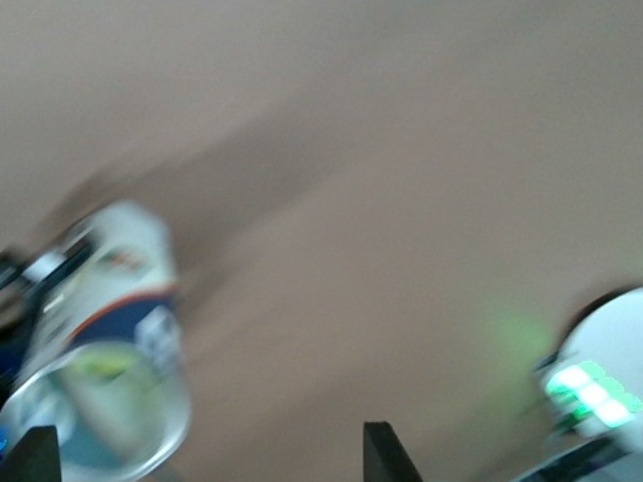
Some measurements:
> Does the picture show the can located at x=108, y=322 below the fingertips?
nope
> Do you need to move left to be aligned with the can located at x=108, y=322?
yep
